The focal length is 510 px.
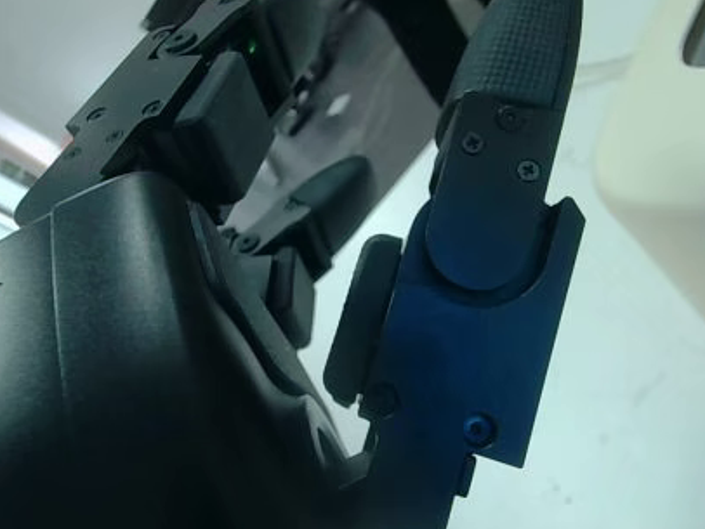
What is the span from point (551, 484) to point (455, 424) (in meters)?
0.257

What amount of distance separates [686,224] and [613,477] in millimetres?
175

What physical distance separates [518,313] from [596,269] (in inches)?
11.90

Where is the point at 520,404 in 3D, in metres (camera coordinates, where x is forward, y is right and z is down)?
(0.076, 0.025, 0.021)

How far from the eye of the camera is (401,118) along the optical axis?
235.7cm

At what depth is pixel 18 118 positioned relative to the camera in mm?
3973

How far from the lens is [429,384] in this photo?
0.252ft

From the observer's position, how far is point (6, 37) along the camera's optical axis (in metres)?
3.701

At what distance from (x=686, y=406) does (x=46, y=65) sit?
14.710 ft

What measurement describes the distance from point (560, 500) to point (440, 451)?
0.253 meters

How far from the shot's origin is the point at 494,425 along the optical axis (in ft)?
0.247

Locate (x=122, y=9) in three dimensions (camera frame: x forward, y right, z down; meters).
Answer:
(3.594, -1.533, -1.691)

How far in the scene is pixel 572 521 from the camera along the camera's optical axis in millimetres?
269

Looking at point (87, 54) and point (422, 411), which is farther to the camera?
point (87, 54)

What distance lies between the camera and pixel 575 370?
317mm

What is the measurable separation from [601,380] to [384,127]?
2249mm

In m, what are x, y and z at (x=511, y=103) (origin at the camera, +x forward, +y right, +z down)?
(0.084, 0.025, -0.025)

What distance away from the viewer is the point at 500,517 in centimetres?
30.0

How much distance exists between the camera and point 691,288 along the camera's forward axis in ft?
0.611

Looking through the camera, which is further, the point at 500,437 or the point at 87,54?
the point at 87,54
